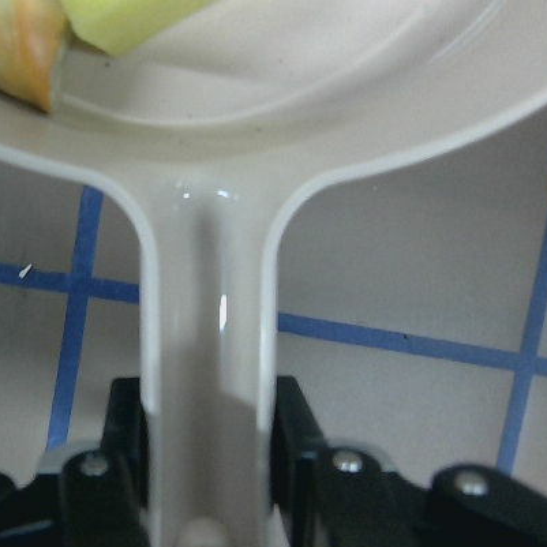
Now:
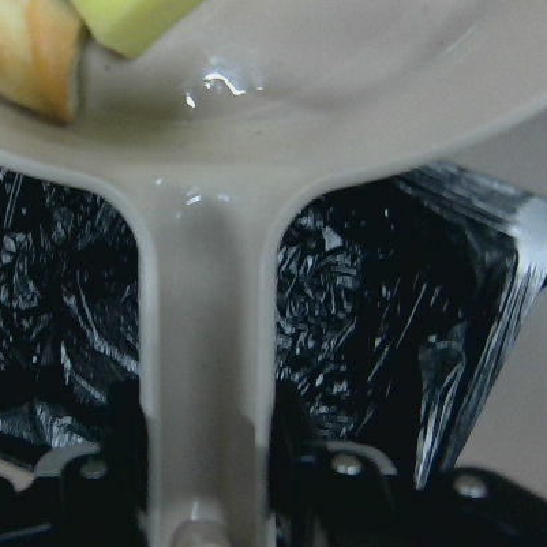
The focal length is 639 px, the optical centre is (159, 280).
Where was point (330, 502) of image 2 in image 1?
on the gripper
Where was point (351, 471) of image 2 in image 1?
on the gripper
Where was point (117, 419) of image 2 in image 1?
on the gripper
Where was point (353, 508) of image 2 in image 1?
on the gripper
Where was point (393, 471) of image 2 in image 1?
on the gripper
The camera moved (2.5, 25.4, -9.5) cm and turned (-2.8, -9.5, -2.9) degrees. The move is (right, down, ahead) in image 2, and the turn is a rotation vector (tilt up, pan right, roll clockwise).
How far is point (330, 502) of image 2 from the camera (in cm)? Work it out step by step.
Match in image 1: it moves with the camera, so can't triangulate
Depth ≈ 10.0 cm
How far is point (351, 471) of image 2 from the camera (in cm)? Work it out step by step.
Match in image 1: it moves with the camera, so can't triangulate
Depth ≈ 10.8 cm
